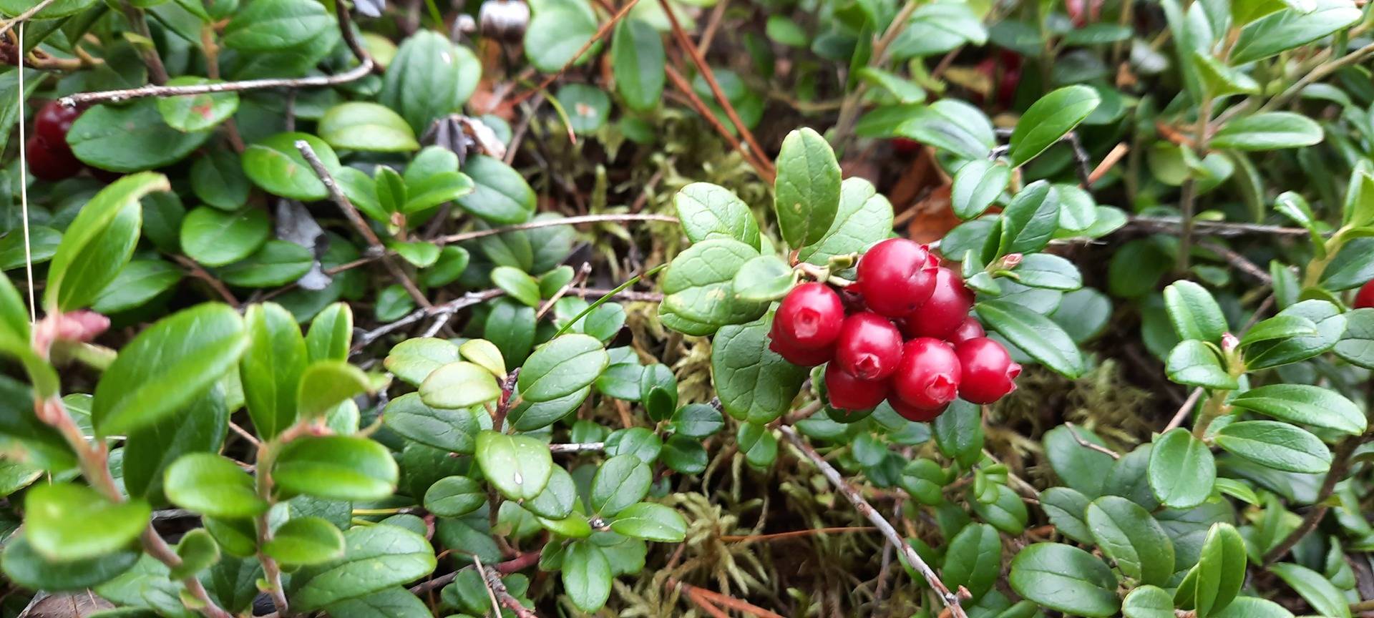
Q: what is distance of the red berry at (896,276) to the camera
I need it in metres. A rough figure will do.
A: 0.09 metres
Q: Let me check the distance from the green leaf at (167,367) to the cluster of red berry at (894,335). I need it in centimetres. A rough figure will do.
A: 7 centimetres
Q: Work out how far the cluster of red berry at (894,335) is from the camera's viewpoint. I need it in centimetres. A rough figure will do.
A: 10 centimetres
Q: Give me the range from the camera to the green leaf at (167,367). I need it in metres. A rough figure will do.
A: 0.08 metres
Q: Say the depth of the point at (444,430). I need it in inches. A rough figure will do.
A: 4 inches
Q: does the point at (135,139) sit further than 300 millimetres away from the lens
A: Nope
